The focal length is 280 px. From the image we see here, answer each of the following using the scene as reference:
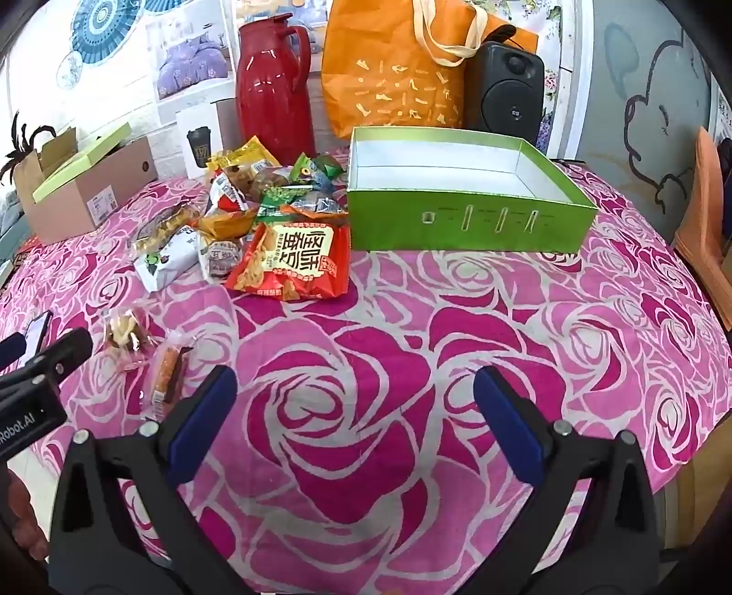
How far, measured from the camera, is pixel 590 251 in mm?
266

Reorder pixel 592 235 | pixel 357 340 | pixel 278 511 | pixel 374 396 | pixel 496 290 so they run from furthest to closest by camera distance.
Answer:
1. pixel 592 235
2. pixel 496 290
3. pixel 357 340
4. pixel 374 396
5. pixel 278 511

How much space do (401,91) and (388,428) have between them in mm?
485

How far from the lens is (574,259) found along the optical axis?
0.839 feet

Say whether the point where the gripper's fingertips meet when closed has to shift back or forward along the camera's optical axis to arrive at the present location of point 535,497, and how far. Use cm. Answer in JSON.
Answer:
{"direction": "back", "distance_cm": 8.9}

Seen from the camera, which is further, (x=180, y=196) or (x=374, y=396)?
(x=180, y=196)

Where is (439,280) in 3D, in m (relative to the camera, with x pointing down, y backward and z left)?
(-0.006, -0.240, -0.075)

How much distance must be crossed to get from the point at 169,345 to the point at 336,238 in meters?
0.16

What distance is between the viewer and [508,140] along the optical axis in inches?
13.83

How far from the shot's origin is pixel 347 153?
471 mm

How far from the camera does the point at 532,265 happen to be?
24.9cm

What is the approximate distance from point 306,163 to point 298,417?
0.29 metres

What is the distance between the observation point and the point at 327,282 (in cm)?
21.6

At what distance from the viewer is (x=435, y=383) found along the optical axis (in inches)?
6.59

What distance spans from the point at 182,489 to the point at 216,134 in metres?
0.53

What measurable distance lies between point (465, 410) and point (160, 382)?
0.20 m

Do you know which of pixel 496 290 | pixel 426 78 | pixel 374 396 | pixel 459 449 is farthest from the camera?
pixel 426 78

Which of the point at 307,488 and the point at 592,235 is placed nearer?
the point at 307,488

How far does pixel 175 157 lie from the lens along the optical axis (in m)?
0.52

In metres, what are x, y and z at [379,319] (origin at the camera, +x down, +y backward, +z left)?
(0.024, -0.210, -0.019)

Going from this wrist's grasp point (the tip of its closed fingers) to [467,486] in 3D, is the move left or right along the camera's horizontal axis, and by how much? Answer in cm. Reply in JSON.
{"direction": "right", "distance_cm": 6.3}

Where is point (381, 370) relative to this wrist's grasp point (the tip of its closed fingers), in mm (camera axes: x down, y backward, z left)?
(17, -48, -17)

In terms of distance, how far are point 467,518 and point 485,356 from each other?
0.363 ft

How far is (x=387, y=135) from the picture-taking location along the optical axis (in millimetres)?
369

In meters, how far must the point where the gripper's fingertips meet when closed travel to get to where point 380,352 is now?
0.06

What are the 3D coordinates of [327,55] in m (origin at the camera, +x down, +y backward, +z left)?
(-0.361, -0.324, 0.040)

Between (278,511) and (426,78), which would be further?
(426,78)
